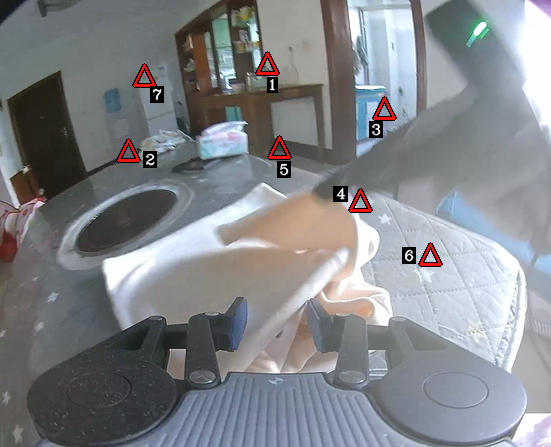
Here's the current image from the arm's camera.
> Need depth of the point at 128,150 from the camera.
Approximately 3.44m.
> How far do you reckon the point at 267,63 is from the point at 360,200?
It's about 2.51m.
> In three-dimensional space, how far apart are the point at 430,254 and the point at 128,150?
They're about 4.37m apart.
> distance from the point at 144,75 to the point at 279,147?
About 2.43m apart.
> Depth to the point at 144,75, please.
The point at 144,75 sits about 2.80m away.
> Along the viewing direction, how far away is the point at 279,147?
Roughly 2.72m from the viewpoint.
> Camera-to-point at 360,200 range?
I'd say 0.37m.
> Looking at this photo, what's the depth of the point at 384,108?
Roughly 3.02m from the viewpoint.
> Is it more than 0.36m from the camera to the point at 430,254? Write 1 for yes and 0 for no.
0
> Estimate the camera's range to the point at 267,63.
The point at 267,63 sits about 2.15m away.
